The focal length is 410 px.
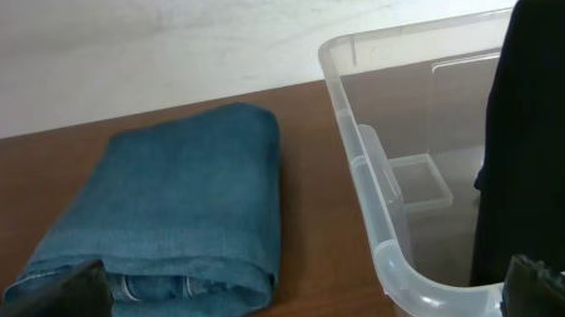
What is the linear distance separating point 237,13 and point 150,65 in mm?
153

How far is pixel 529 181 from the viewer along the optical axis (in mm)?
192

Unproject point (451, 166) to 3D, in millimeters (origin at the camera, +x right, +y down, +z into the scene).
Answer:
(162, 7, 381)

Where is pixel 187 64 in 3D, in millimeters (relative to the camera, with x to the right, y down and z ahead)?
(-141, -140, 609)

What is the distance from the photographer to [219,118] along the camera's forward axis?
1.428ft

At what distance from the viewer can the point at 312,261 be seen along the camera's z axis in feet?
1.068

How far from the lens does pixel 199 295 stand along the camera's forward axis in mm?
296

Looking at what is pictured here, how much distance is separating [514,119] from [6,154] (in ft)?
2.173

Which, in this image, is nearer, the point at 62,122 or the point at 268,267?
the point at 268,267

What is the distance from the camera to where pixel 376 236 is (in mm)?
155

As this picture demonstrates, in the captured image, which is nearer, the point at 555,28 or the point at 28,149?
the point at 555,28

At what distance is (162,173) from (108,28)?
314mm

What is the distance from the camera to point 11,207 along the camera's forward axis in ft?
1.596

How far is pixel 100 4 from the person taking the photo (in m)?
0.563

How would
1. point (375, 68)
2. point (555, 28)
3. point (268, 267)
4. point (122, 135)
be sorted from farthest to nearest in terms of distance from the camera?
point (122, 135) → point (375, 68) → point (268, 267) → point (555, 28)

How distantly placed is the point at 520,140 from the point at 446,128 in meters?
0.195

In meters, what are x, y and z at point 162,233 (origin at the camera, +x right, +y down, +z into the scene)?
(-0.088, 0.055, 0.312)

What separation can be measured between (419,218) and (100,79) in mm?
508

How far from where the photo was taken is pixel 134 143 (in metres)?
0.431

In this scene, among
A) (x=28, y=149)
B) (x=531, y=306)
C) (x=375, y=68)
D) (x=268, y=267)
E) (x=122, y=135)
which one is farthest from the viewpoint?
(x=28, y=149)

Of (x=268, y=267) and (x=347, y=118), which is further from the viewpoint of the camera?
(x=268, y=267)

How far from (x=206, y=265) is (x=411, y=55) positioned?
24.2cm

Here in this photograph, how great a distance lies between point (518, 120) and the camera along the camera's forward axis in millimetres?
195
